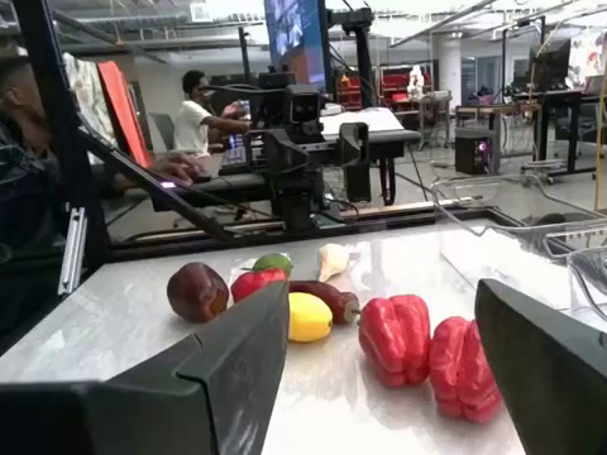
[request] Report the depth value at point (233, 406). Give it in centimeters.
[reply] 7.1
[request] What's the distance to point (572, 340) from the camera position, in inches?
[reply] 2.6
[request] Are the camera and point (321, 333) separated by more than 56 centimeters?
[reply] No.
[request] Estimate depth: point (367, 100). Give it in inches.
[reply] 65.3
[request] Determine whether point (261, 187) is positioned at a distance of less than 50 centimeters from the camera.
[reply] No.
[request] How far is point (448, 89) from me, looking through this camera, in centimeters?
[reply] 526.4
